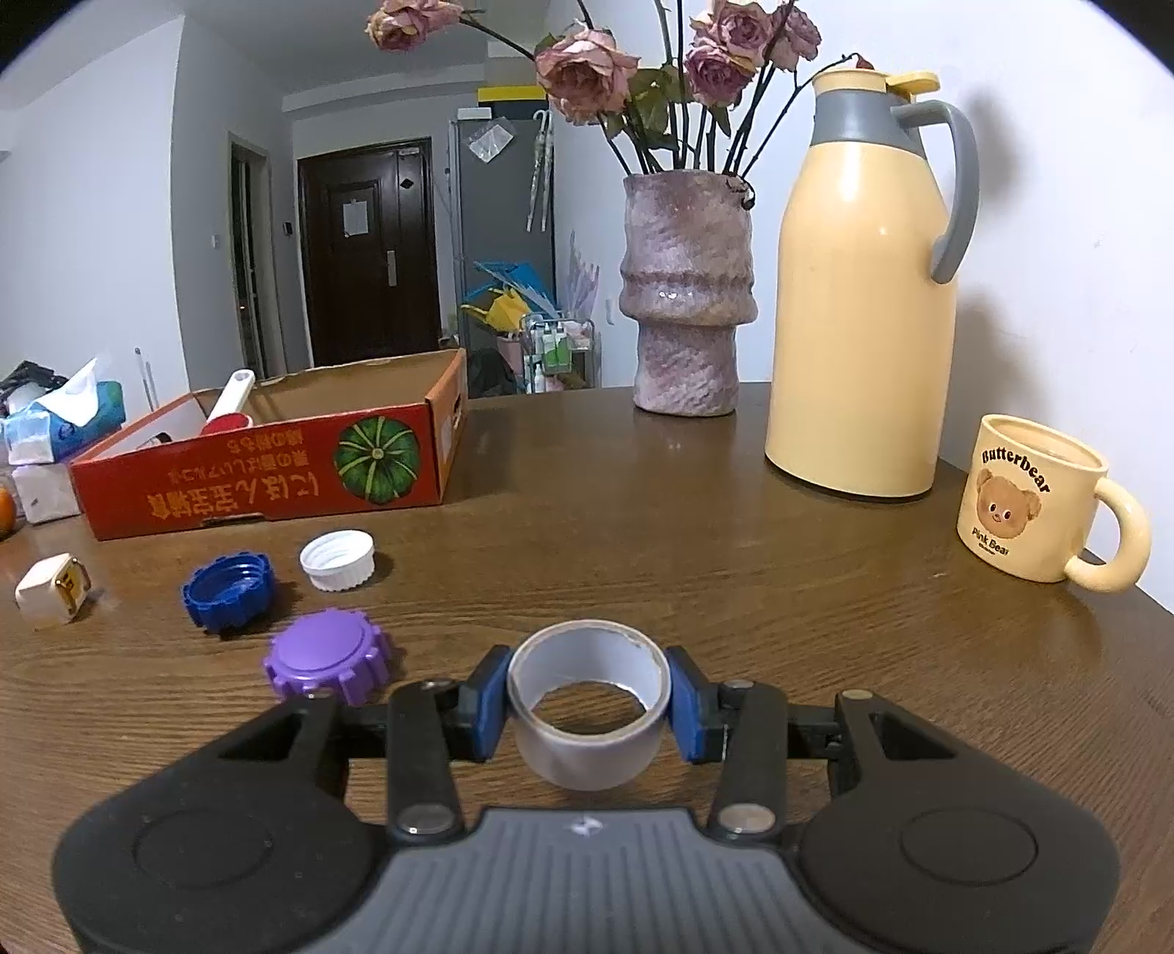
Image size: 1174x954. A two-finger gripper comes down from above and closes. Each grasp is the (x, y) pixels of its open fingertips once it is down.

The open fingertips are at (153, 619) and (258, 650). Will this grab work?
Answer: No

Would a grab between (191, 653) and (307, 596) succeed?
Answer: No

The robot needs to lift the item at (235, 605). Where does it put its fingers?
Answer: [[175, 630], [294, 578]]

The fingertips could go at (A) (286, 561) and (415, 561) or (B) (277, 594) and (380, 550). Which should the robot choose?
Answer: A

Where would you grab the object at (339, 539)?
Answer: [[296, 574], [388, 563]]

